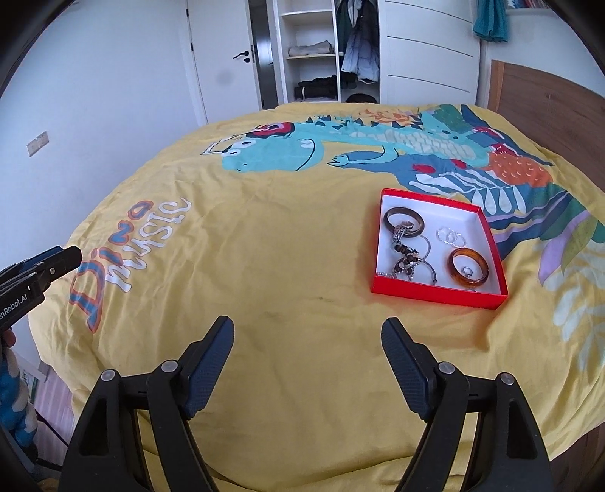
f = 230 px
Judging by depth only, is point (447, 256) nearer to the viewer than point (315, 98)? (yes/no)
Yes.
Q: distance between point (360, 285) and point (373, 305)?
The distance of point (360, 285) from point (373, 305) is about 0.035 m.
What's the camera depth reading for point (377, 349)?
The depth of point (377, 349) is 0.244 m.
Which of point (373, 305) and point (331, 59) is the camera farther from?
Between point (373, 305) and point (331, 59), the more distant from the lens is point (331, 59).
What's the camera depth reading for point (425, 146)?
Looking through the camera, point (425, 146) is about 0.616 m away.
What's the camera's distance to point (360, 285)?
The distance between the camera and point (360, 285) comes out to 0.309 m.
